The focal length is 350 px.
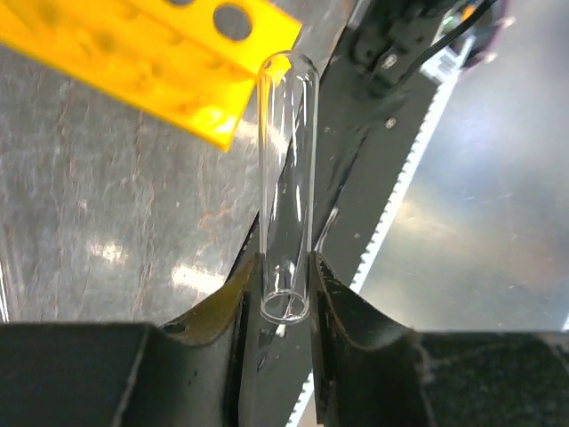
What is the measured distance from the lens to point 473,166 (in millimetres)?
376

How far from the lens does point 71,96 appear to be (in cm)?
24.1

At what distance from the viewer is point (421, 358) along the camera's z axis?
0.105 feet

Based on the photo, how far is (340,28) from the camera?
0.989 ft

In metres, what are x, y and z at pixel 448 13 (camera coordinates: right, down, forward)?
(0.151, -0.191, 0.327)

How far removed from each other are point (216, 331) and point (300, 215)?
72mm

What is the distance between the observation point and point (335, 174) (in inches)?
12.57

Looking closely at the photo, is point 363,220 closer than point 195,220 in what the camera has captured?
No

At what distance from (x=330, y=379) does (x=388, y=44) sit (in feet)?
1.050

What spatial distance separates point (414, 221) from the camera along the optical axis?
0.360m

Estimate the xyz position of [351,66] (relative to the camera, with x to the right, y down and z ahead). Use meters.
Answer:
(0.055, -0.132, 0.308)

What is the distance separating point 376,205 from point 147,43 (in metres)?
0.236

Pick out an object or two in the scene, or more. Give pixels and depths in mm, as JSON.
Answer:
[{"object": "rack", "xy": [133, 53], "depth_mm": 238}, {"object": "tube", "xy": [286, 169], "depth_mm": 129}]

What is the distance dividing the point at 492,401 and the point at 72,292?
29.7 centimetres

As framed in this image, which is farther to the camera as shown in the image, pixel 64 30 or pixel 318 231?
pixel 318 231

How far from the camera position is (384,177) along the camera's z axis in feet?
1.104

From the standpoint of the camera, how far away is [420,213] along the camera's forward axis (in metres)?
0.361

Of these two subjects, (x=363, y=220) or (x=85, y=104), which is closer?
(x=85, y=104)
